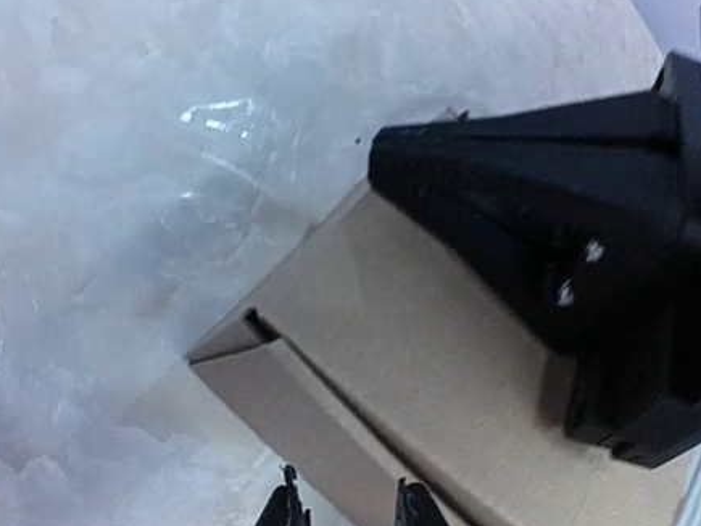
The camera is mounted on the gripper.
- Can you tell if the spot at pixel (x=250, y=347) is closer to the camera than the spot at pixel (x=347, y=499)? Answer in JSON.
- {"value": true}
- Work out how far the spot at pixel (x=303, y=210) is from the spot at pixel (x=250, y=347). Give it in cm. Answer in JSON.
- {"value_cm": 8.5}
- I need to know: is the spot at pixel (x=215, y=120) nearer the camera than the spot at pixel (x=12, y=304) is? Answer in JSON.
- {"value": false}
- Let me know the depth of the spot at pixel (x=423, y=166). Give it in cm. Answer in JSON.
- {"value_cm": 14.0}
- Let me know the depth of the spot at pixel (x=469, y=244). Give it in cm. Answer in JSON.
- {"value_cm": 15.3}
- From where this photo was taken, how far away is the spot at pixel (x=303, y=210) in cm? Answer in JSON.
- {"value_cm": 21.6}
